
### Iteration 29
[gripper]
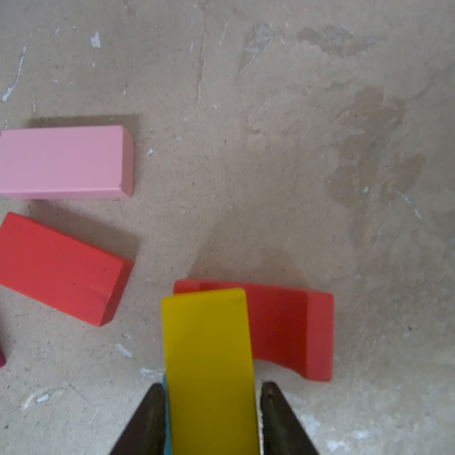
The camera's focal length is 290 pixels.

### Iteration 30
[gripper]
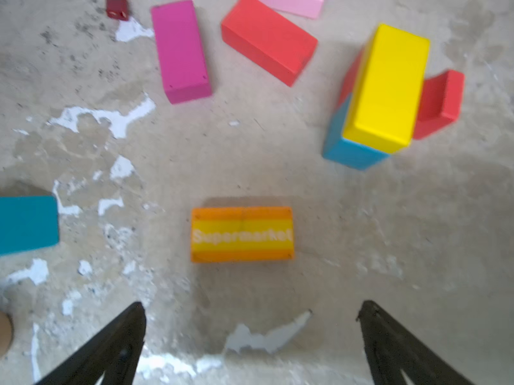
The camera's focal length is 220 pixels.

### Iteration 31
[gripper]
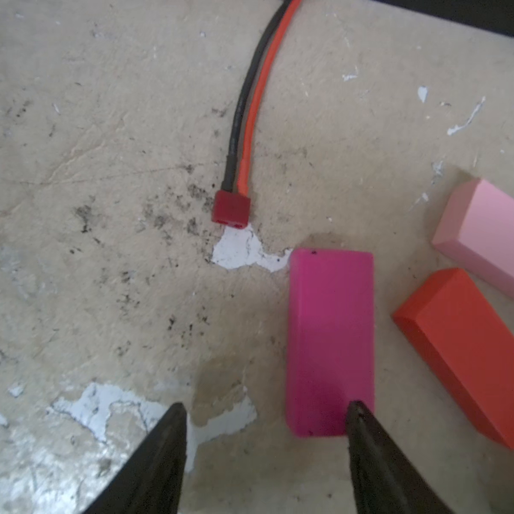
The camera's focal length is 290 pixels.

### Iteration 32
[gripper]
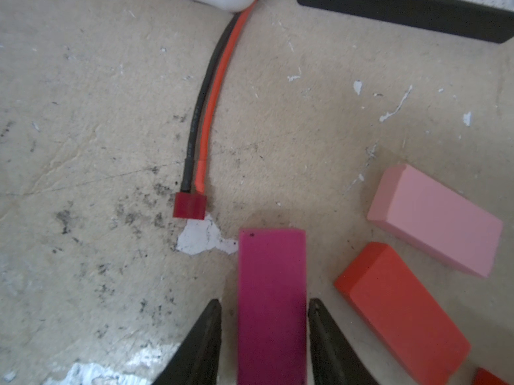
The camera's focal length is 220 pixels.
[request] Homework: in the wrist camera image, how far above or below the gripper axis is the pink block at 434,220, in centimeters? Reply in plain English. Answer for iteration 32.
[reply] The vertical component of the pink block at 434,220's offset from the gripper axis, in the wrist image, is 2.7 centimetres up.
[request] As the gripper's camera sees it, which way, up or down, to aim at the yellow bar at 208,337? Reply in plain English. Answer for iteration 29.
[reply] As shown by the wrist cam, the gripper reaches the yellow bar at 208,337 in aim by moving up.

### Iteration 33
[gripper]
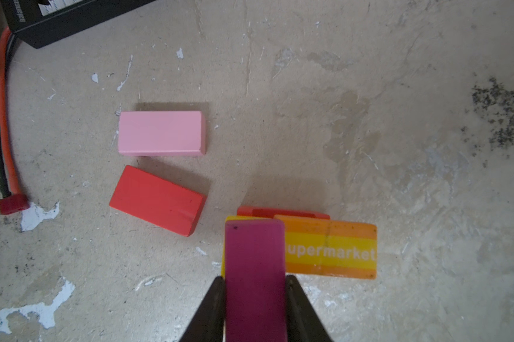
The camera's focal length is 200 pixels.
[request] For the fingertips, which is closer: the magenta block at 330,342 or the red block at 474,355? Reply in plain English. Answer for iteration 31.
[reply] Of the magenta block at 330,342 and the red block at 474,355, the fingers are closer to the magenta block.
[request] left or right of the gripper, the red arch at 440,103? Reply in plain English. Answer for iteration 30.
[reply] To grasp the red arch at 440,103, the jaws have to slide right.
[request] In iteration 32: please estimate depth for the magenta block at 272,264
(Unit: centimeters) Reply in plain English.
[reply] Along the camera's viewing axis, the magenta block at 272,264 is 8.8 centimetres out.
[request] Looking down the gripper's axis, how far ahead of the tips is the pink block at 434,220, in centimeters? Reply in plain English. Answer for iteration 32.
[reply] Only counting the approach direction, the pink block at 434,220 is forward of the fingertip plane by 2.5 centimetres.
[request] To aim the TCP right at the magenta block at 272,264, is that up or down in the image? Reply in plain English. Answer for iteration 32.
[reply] In the wrist camera image, pointing straight at the magenta block at 272,264 requires the gripper to move up.
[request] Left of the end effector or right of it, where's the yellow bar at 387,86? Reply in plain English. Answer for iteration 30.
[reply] To bring the tool in line with the yellow bar at 387,86, nudge it right.
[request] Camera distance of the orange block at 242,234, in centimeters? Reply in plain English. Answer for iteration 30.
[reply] The depth of the orange block at 242,234 is 12.1 centimetres.
